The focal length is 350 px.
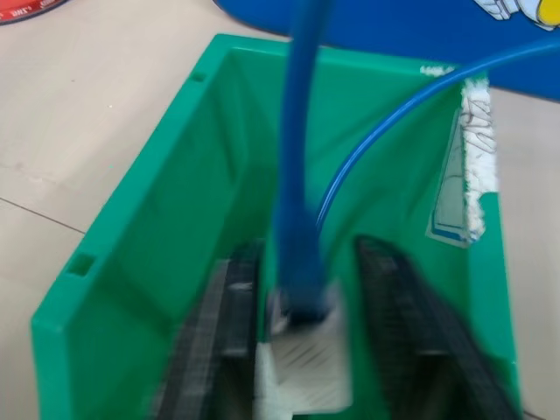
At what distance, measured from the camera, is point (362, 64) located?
0.14 m

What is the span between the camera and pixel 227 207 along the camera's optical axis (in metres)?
0.17

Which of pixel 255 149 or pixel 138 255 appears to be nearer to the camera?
pixel 138 255

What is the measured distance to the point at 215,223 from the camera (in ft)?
0.52

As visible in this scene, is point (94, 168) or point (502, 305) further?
point (94, 168)

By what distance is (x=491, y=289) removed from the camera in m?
0.09

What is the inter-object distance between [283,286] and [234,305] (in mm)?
15

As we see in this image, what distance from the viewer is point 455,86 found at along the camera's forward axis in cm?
12.8

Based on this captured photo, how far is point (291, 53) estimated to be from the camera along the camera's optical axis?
0.07 metres

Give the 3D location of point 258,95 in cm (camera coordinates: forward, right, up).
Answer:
(15.7, -0.8, 5.2)

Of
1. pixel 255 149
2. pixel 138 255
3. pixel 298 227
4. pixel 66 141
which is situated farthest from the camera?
pixel 66 141

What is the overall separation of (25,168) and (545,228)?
0.30 metres

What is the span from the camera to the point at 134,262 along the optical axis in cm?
10.5

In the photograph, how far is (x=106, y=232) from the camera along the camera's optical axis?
0.10 meters

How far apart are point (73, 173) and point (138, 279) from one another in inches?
5.53

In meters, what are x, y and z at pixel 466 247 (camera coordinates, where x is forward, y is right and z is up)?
(0.096, 0.053, -0.010)

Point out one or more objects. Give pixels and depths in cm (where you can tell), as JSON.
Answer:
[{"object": "white coupler", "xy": [301, 363], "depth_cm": 8.2}, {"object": "blue cable", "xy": [297, 165]}]

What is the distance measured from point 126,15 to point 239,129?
0.24 meters
